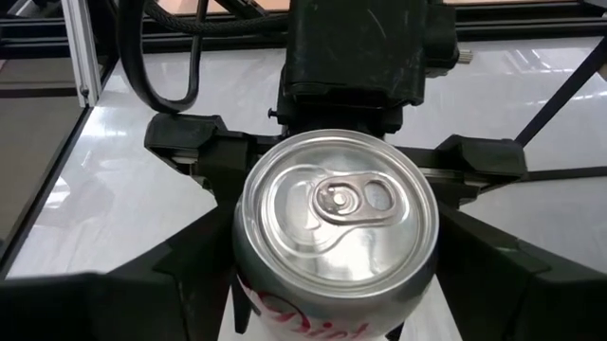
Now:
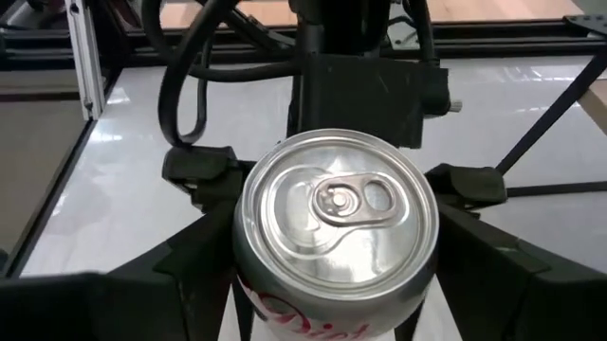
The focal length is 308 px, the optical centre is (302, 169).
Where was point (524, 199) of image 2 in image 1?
[536, 183]
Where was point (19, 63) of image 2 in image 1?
[13, 51]
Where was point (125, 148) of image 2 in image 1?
[122, 135]
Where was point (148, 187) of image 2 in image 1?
[146, 174]
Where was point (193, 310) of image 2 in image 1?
on the gripper
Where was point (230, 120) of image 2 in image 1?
[230, 107]
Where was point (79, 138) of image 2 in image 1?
[75, 126]
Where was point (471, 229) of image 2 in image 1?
on the gripper
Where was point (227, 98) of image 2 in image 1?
[226, 84]
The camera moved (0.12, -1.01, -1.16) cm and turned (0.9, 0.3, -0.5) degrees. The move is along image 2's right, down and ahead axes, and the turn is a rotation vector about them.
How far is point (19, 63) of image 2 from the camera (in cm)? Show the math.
In image 1: (13, 51)
Lens distortion: small
Corrected for the turn = (13, 51) rotated by (-0.9, -0.3, 0.5) degrees = (13, 53)
Parallax in y = 53 - 63 = -10 px
Pixels from centre = 53 - 169 = -116 px
Depth = (focal length * move down - pixels from centre * move ahead) / parallax = (308 * (-1.01) - (-116) * (-1.16)) / (-10) = (-311.08 - 134.56) / (-10) = -445.64 / (-10) = 44.6 cm
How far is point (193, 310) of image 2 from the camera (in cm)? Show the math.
In image 1: it moves with the camera, so can't triangulate
Depth by eye ≈ 7.0 cm
